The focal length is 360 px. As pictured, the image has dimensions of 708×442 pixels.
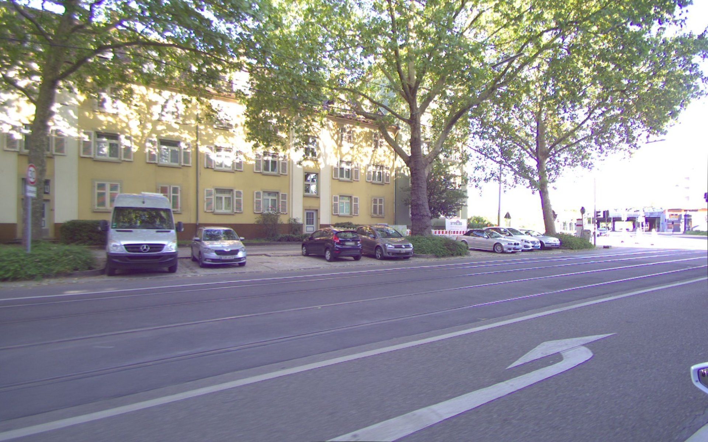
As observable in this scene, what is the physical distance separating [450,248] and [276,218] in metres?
14.2

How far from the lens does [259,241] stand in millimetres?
23336

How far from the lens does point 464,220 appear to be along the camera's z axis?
38107mm

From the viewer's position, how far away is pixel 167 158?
79.2ft

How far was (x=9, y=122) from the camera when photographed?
19564 millimetres

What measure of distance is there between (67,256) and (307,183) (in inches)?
783

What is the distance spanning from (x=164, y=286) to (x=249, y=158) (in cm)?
1954

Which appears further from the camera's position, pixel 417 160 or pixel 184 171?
pixel 184 171

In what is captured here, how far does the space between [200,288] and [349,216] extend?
23630 millimetres

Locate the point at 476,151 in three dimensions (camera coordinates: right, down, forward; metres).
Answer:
(10.02, -5.84, 30.42)

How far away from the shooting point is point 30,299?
7132 mm

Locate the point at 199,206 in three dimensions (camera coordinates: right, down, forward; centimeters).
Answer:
(-1084, -117, 2503)

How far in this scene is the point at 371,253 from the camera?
19.6 m

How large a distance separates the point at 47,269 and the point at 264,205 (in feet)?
58.4

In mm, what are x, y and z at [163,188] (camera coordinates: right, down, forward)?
(-12615, -2209, 23736)

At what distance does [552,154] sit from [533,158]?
3187mm

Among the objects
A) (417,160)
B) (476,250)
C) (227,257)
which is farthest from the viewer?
(476,250)

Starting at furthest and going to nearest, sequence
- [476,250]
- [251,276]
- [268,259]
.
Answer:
[476,250], [268,259], [251,276]

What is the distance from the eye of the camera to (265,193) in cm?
2795

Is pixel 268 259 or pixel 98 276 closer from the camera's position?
pixel 98 276

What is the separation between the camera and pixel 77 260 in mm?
10846

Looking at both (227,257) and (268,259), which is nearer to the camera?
(227,257)

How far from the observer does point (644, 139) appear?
2908 centimetres
